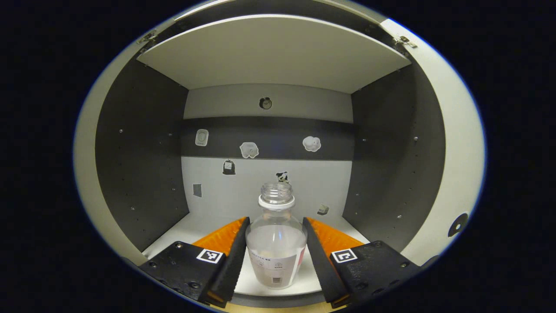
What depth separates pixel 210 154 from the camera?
33.6 cm

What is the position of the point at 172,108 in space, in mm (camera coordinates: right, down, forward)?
(-276, -148, 265)

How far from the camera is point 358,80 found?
0.828 feet

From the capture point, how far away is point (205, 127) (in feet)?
1.076

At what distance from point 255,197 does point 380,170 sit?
1.029 feet

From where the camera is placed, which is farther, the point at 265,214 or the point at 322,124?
the point at 322,124

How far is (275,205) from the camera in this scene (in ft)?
0.319

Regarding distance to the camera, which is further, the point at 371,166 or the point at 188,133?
the point at 188,133

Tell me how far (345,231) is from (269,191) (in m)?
0.331

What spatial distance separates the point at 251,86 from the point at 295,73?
12.7cm

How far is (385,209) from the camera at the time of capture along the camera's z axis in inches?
7.90

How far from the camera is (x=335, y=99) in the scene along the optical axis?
1.138 ft

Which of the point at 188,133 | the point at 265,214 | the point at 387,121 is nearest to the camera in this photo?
the point at 265,214

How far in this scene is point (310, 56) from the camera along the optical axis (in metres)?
0.194

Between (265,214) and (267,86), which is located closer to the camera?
(265,214)

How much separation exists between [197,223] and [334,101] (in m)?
0.560

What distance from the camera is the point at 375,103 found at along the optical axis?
0.245 metres

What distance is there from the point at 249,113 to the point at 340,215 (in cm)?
43.5

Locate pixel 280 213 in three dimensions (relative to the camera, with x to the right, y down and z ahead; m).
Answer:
(0.002, 0.048, 0.100)

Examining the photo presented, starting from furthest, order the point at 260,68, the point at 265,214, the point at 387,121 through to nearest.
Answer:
the point at 260,68 > the point at 387,121 > the point at 265,214

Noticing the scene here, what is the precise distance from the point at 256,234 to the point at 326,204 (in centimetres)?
32.2

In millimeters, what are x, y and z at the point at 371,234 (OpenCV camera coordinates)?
(215, 197, 220)

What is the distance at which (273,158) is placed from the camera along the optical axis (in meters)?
0.346
